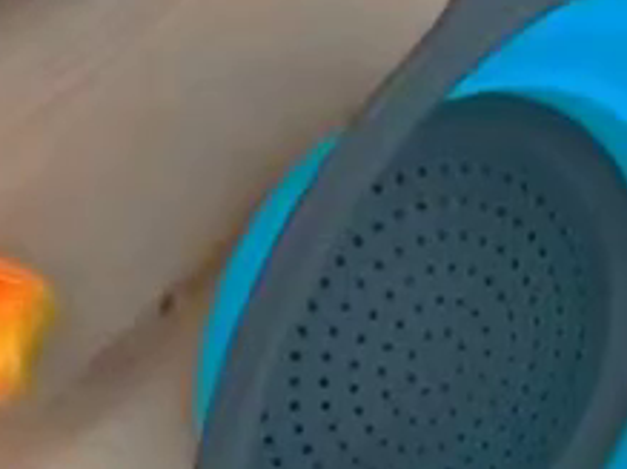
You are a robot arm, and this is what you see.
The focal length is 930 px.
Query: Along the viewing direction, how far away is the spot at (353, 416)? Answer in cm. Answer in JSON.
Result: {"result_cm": 23.5}
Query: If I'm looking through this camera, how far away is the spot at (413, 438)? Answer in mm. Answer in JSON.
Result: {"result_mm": 244}
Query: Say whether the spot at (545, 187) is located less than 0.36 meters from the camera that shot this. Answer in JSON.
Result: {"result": true}
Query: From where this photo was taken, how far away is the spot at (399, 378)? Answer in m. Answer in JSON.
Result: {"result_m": 0.239}
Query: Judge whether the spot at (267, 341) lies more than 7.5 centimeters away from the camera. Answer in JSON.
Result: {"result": true}
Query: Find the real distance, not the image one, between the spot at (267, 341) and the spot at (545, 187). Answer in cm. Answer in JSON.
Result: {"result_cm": 13.1}
